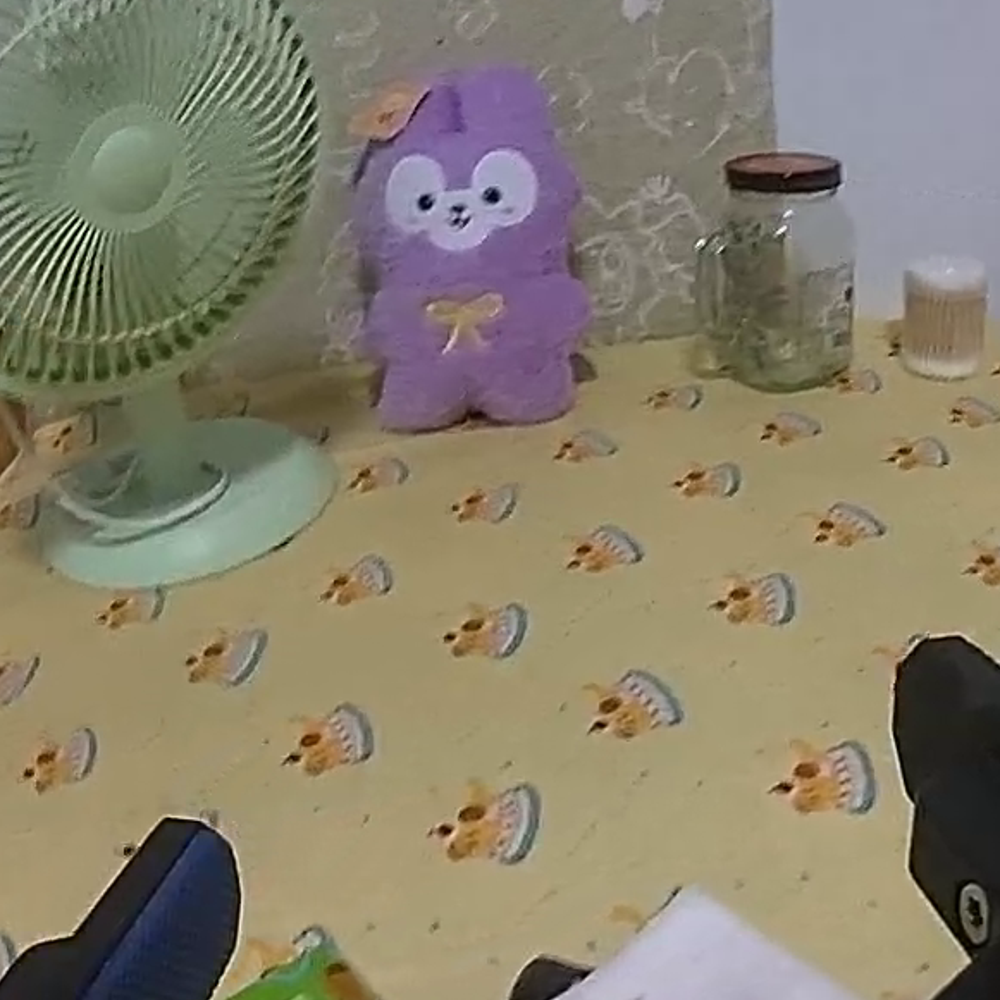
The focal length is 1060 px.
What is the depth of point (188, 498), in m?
0.529
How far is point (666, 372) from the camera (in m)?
0.688
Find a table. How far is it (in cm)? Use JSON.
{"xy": [629, 575], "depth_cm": 47.9}
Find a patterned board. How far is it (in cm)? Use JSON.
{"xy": [680, 76], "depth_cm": 65.9}
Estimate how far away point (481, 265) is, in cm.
59.3
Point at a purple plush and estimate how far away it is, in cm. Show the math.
Location: (469, 257)
Edge pixels: (361, 259), (572, 238)
Apparent size = √((572 − 361)² + (259 − 238)²) = 212 px
Real size ≈ 12.8 cm
Distance = focal length × real size / apparent size = 1060 × 12.8 / 212 = 64.0 cm
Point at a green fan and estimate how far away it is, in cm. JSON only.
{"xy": [104, 231], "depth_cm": 37.0}
